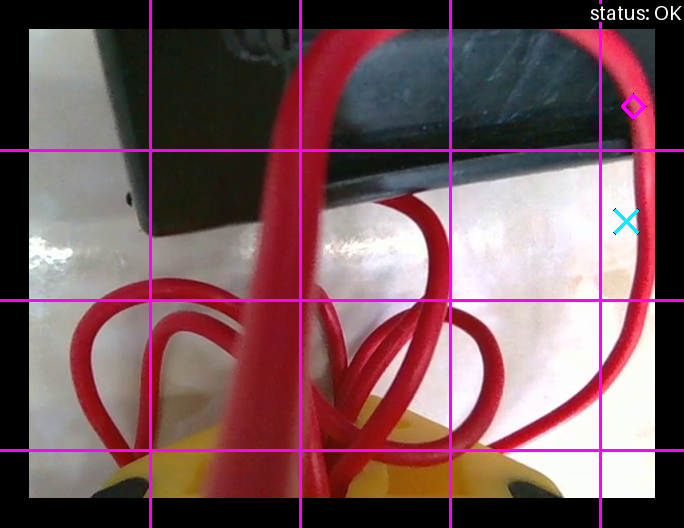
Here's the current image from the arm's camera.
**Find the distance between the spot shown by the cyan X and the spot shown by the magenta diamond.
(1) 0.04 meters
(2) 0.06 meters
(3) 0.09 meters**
2

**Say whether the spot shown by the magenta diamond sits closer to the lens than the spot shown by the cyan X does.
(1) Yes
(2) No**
1

